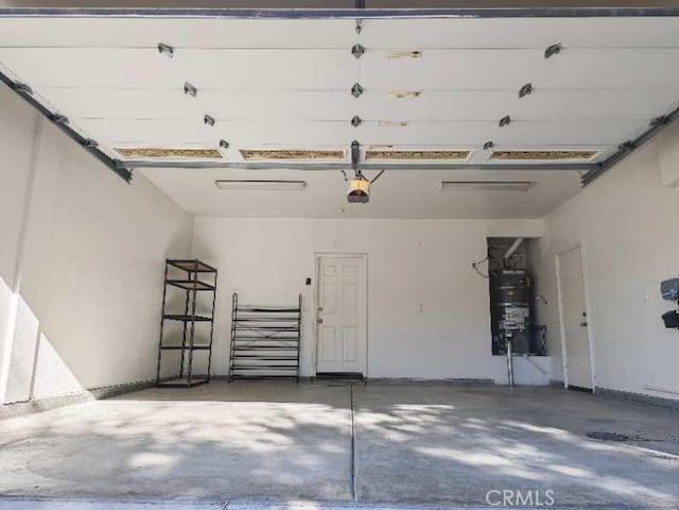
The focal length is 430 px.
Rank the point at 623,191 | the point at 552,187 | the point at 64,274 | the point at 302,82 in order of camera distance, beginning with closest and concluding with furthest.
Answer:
the point at 302,82 → the point at 64,274 → the point at 623,191 → the point at 552,187

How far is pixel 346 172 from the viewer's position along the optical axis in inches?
210

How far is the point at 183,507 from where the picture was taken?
1595 millimetres

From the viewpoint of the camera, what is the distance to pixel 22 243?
138 inches

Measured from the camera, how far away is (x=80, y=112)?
3.49 meters

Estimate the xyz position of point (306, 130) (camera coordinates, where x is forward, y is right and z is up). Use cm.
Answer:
(373, -29, 108)

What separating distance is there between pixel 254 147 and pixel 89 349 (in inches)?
105

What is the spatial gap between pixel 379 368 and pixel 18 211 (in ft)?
17.4

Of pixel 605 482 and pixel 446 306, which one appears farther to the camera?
pixel 446 306

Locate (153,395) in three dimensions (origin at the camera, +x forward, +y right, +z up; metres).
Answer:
(4.90, -2.12, -1.60)

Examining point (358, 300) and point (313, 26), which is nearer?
point (313, 26)

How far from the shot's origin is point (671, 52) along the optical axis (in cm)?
267

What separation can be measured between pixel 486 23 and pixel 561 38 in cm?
49

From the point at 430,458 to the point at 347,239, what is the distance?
17.5 feet

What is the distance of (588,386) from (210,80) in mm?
5870

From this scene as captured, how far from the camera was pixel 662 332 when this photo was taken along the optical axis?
427cm

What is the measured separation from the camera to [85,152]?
4410 millimetres

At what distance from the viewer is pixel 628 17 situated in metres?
2.38

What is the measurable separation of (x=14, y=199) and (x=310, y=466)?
3147 mm

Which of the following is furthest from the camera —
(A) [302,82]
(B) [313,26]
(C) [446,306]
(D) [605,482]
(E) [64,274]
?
(C) [446,306]

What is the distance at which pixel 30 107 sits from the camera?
3.62 metres

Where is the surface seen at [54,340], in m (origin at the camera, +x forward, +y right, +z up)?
(3.87, -2.56, -0.77)

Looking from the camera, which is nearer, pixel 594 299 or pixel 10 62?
pixel 10 62
